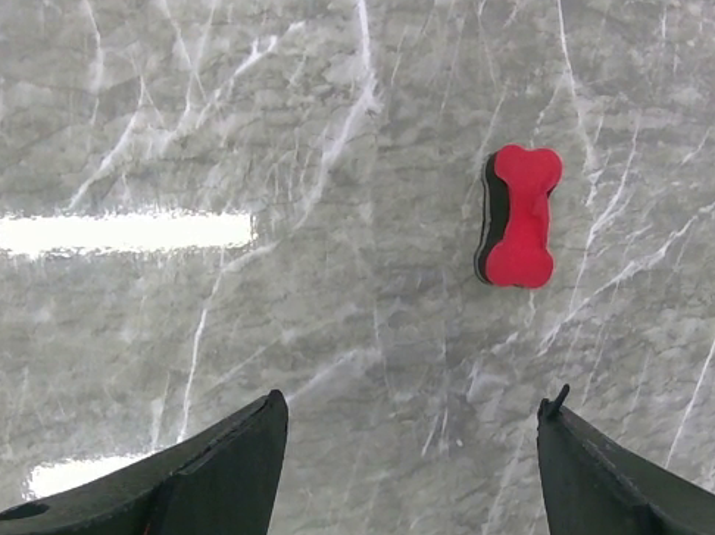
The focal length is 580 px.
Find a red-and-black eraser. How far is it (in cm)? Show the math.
Position in the image: (521, 177)
Edge pixels: (512, 285), (524, 149)
Size in pixels = √((524 − 512)² + (285 − 149)²) = 137 px
Actual size ≈ 7.0 cm
Depth = focal length × actual size ÷ size in pixels = 580 × 7.0 ÷ 137 = 29.6 cm
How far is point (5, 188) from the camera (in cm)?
25.5
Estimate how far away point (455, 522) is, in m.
0.332
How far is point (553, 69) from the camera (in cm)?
31.3
